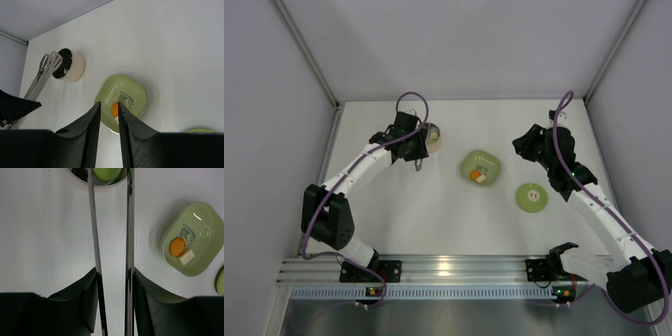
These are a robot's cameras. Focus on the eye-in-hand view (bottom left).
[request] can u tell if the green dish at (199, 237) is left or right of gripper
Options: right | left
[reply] right
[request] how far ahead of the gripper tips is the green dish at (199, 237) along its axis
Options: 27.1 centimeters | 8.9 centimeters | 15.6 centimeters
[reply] 15.6 centimeters
